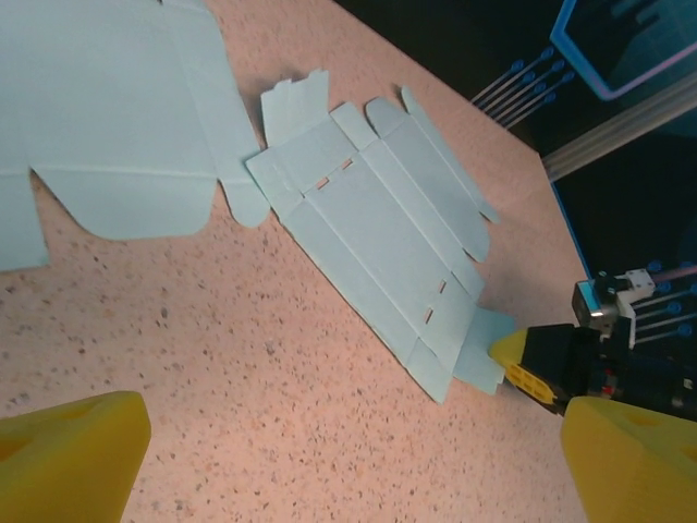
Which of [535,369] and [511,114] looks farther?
[511,114]

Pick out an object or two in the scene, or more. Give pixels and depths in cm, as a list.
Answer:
- paper box [370, 234]: 36.2 cm

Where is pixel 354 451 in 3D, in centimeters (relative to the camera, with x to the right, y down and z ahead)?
(0.4, 11.8, 26.2)

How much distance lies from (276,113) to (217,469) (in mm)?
241

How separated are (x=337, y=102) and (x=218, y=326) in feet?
0.87

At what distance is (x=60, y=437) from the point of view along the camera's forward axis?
0.229 feet

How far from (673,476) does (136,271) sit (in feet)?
0.73

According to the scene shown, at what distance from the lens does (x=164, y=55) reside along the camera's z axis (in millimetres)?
285

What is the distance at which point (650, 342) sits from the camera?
685 mm

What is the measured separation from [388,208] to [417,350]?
134 mm

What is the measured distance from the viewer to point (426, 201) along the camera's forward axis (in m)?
0.45

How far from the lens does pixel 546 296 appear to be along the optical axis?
56.7 centimetres

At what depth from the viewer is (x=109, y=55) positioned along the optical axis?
255 millimetres

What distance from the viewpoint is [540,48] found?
0.60 metres

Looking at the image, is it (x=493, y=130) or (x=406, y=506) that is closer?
(x=406, y=506)

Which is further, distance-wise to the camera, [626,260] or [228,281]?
[626,260]

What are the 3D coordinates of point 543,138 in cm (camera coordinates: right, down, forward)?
(36.8, -23.0, 79.4)

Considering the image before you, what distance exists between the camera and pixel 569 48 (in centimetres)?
61.2
